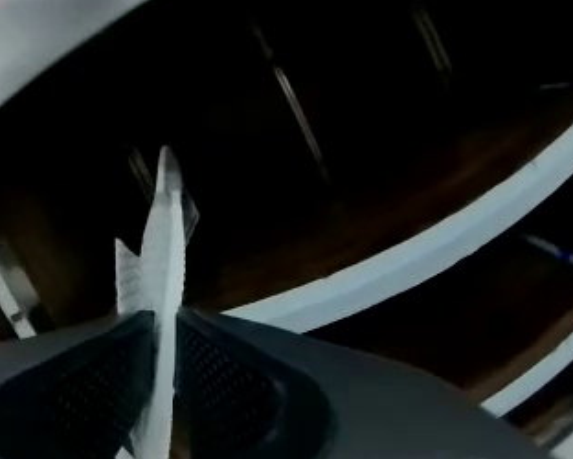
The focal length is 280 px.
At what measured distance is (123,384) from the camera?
0.276 ft

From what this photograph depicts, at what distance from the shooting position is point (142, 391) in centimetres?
9.7

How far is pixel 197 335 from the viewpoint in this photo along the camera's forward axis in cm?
9.2

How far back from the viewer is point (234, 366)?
0.080 meters

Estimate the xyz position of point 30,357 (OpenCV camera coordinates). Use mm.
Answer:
(-55, 34, 45)

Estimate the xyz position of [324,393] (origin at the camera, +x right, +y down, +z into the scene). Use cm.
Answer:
(0.9, 3.4, 5.9)

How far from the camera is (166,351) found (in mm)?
104

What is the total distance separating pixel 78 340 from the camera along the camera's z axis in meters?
0.060

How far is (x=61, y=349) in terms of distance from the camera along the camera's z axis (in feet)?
0.175

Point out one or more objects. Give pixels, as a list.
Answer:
- slipper [164, 246]

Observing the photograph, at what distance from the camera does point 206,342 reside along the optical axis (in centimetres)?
8.8
